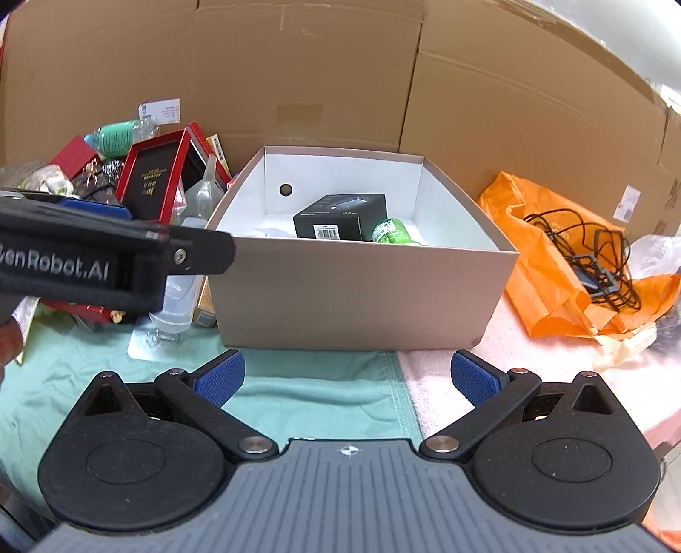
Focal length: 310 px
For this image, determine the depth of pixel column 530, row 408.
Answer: 79 mm
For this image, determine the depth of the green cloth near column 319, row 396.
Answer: 249 mm
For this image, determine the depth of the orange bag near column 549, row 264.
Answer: 343 mm
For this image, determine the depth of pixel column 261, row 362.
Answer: 272 mm
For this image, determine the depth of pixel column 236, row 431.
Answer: 60 mm
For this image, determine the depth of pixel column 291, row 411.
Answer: 235 mm
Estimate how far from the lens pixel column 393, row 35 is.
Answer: 367 mm
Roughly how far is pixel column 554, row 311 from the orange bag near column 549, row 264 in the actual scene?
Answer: 66 mm
